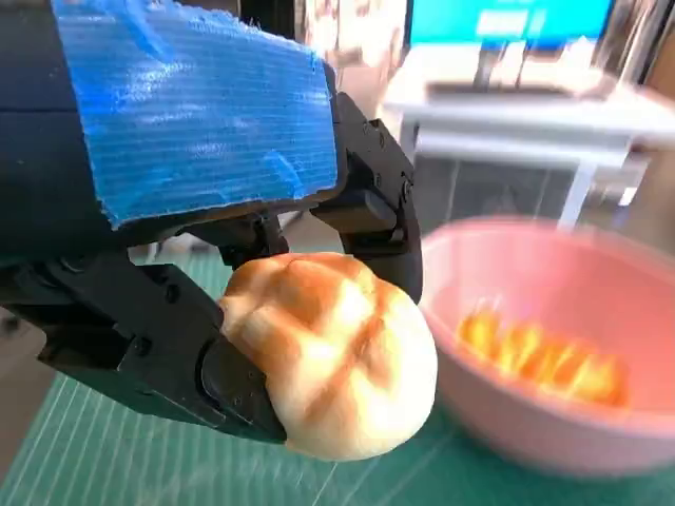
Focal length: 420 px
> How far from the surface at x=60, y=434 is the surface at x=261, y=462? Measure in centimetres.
13.2 centimetres
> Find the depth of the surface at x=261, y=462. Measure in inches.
10.0 inches
